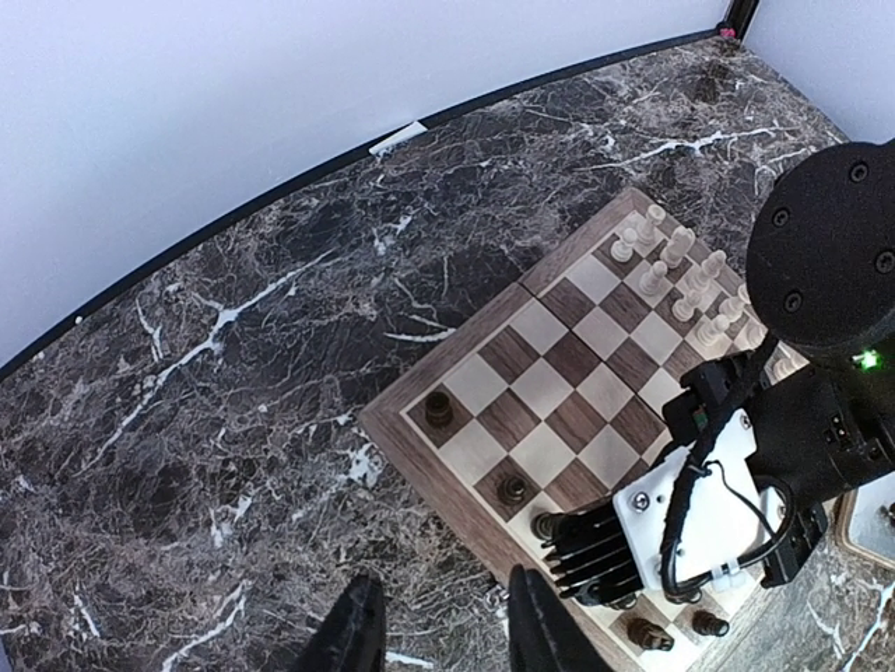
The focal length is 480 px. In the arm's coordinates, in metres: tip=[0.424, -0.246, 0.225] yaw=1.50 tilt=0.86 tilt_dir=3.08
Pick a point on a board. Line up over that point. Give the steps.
Board: pixel (557, 378)
Going straight down, the gripper lands at: (451, 564)
Offset right in the image ~ 0.071 m
Offset up in the image ~ 0.113 m
Image right, in the arm's axes = (cos(yaw), sin(yaw)) = (cos(1.50), sin(1.50)) = (0.071, 0.997)
Image up, in the arm's axes = (-sin(yaw), cos(yaw)) = (-0.997, 0.071)
Move = offset right * image right + offset up * image up = 0.071 * (0.071, 0.997) + 0.113 * (-0.997, 0.071) = (-0.108, 0.079) m
Goal = tip + move = (0.424, -0.246) + (-0.108, 0.079) = (0.316, -0.167) m
Length of the move = sqrt((-0.108)**2 + 0.079**2) = 0.134 m
Lined up to begin with (within 0.02 m)? 0.134 >= 0.02, so no
